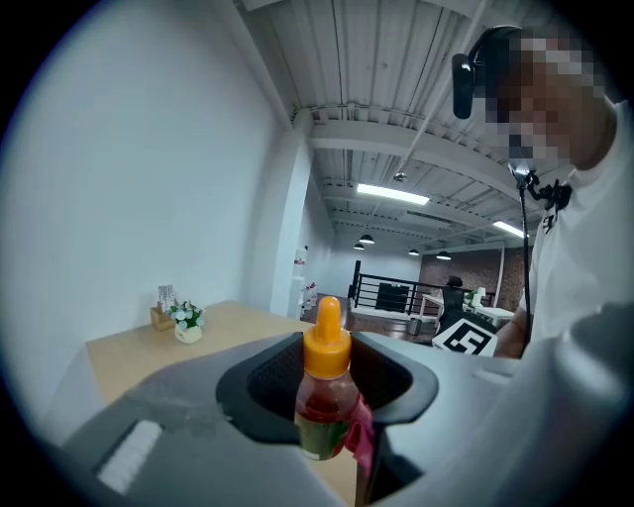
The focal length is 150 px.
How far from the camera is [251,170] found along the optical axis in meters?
1.067

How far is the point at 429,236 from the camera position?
390.8cm

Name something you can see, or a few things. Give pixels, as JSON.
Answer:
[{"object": "cloth", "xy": [362, 438]}, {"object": "bottle", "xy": [324, 393]}]

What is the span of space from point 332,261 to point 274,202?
10.820ft

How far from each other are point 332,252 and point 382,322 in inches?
95.61

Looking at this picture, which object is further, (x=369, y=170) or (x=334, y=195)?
(x=334, y=195)

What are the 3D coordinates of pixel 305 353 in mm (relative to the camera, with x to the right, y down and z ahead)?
(-10, 69, 95)

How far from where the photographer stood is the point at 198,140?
557mm

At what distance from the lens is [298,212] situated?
5.425 feet

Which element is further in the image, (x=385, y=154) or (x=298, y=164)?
(x=385, y=154)

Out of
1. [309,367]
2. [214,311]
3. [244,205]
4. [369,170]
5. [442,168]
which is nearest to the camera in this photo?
[309,367]

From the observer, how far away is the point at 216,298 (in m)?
0.937

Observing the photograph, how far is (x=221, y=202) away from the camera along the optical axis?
2.826 feet

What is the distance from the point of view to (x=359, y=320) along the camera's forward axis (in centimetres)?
281.3

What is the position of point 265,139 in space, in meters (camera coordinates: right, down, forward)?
(-0.489, -1.074, 1.121)

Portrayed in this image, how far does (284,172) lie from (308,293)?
7.395 feet

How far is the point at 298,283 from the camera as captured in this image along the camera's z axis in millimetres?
2047

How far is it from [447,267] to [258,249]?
17.916 ft
